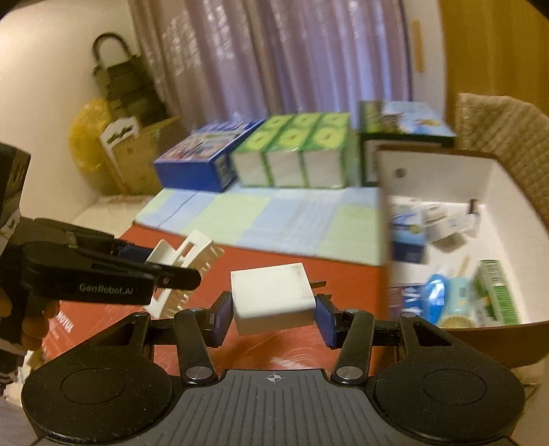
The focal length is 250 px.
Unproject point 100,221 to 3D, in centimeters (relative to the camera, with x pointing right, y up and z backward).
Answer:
(-102.3, 9.4, -126.8)

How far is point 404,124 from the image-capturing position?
0.435 metres

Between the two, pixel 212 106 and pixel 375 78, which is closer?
pixel 375 78

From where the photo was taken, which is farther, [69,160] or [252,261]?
[69,160]

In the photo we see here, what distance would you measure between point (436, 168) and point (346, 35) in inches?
45.94

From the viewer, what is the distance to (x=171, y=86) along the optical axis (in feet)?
5.414

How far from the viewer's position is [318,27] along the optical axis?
105.4 cm

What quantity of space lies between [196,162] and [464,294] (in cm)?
58.4

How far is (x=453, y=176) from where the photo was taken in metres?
0.379

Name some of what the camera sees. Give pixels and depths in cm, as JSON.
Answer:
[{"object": "yellow bag", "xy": [89, 137], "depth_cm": 121.0}, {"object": "white plug adapter", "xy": [271, 295], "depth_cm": 13.7}]

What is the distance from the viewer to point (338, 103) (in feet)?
4.387

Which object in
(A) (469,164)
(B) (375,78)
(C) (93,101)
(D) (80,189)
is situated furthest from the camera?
(D) (80,189)

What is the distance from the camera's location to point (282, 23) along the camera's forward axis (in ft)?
3.583

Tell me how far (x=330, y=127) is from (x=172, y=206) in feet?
1.422

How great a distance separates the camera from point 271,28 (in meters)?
1.134

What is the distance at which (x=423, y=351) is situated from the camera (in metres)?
0.060

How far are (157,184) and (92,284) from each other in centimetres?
136.8

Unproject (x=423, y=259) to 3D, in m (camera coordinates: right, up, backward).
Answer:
(0.227, -0.033, -0.342)
